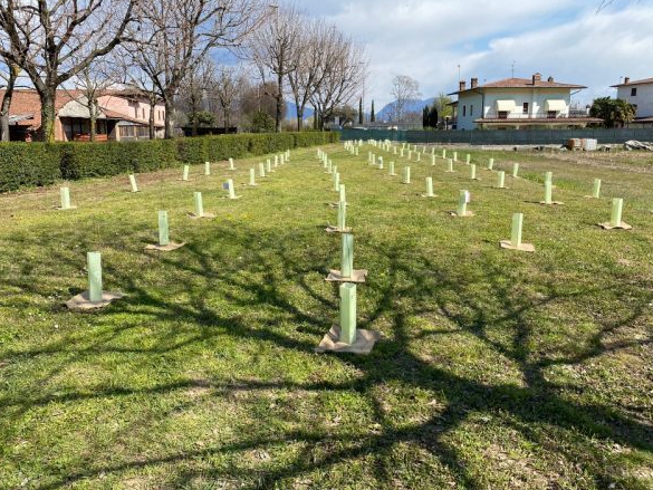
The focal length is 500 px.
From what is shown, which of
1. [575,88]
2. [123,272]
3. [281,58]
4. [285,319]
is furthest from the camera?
[575,88]

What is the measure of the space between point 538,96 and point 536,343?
68640 millimetres

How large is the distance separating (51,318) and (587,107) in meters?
85.8

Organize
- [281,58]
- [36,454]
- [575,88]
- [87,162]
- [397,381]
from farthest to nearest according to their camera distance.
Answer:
[575,88] → [281,58] → [87,162] → [397,381] → [36,454]

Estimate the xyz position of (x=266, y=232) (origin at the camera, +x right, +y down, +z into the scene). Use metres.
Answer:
(-1.01, -0.21, 8.37)

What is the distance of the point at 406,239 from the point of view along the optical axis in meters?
7.92

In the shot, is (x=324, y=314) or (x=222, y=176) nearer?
(x=324, y=314)

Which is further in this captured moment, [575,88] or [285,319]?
[575,88]

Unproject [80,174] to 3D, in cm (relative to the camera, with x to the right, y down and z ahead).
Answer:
(-815, -233, 1659)

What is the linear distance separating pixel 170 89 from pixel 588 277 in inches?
925

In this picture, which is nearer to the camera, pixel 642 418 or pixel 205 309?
pixel 642 418

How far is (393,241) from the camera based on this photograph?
25.6 ft

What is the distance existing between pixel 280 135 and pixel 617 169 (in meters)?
21.0

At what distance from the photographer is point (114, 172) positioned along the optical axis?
1807cm

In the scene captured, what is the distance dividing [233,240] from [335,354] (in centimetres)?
414

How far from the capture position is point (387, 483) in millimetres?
2620

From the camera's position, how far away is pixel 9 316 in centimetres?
479

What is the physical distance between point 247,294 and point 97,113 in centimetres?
4152

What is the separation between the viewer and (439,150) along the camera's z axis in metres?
38.8

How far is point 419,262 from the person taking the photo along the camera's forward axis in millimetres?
6693

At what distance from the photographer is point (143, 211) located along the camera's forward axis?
409 inches

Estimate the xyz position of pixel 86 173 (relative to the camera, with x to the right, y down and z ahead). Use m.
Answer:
(-8.07, -2.40, 16.81)

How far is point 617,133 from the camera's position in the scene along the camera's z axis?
4482 cm
